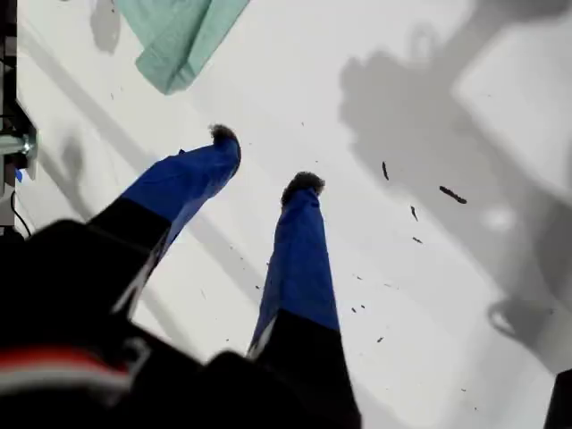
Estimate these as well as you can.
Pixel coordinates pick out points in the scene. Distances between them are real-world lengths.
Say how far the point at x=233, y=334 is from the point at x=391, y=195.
Approximately 21.3 centimetres.
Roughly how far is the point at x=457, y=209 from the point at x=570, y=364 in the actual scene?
Approximately 9.0 centimetres.
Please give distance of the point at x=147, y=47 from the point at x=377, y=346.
Approximately 28.9 centimetres.
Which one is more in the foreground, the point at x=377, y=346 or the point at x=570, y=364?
The point at x=570, y=364.
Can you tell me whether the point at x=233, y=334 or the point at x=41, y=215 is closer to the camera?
The point at x=233, y=334.
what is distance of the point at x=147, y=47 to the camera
Approximately 35.7 centimetres.
